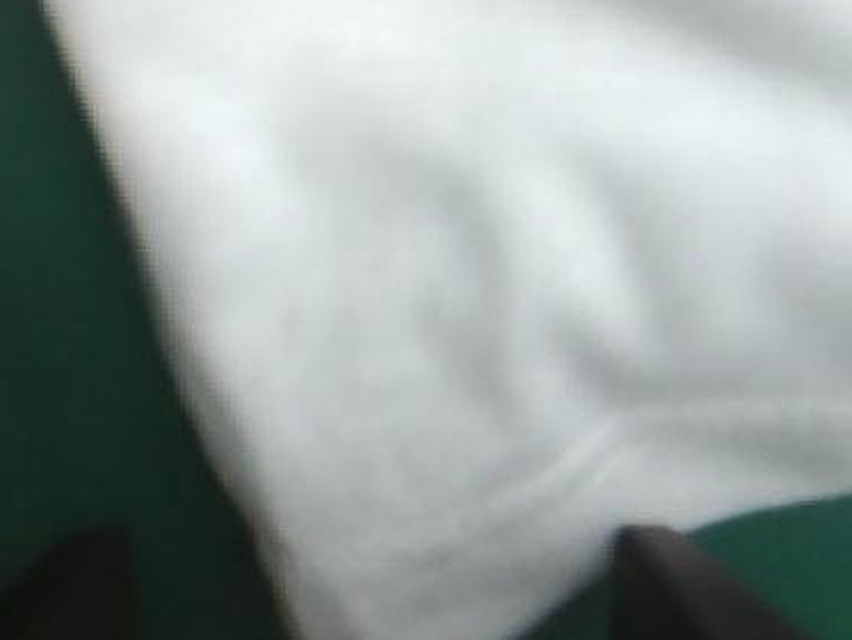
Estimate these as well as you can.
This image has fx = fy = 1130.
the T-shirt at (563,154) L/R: right
